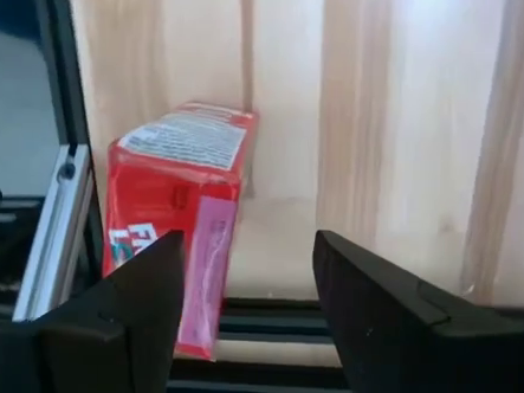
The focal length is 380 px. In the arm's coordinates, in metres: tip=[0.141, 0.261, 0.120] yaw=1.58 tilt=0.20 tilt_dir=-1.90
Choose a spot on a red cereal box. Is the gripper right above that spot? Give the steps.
Red cereal box: pixel (175, 204)
Where the gripper would land: (268, 159)
Offset right in the picture: about -0.024 m
Offset up in the picture: about 0.009 m, after correcting for the viewing angle (in raw pixels, the point is below the landing spot)
Picture right, in the arm's axes = (cos(yaw), sin(yaw)) = (cos(1.58), sin(1.58)) = (-0.009, 1.000)
Picture up, in the arm's axes = (-sin(yaw), cos(yaw)) = (-1.000, -0.009)
Move = offset right * picture right + offset up * picture up = -0.024 * (-0.009, 1.000) + 0.009 * (-1.000, -0.009) = (-0.009, -0.024) m
New position = tip + move = (0.141, 0.261) + (-0.009, -0.024) = (0.132, 0.237) m
Length of the move = sqrt((-0.009)^2 + (-0.024)^2) = 0.026 m
Lined up (within 0.02 m)? 0.026 >= 0.02, so no
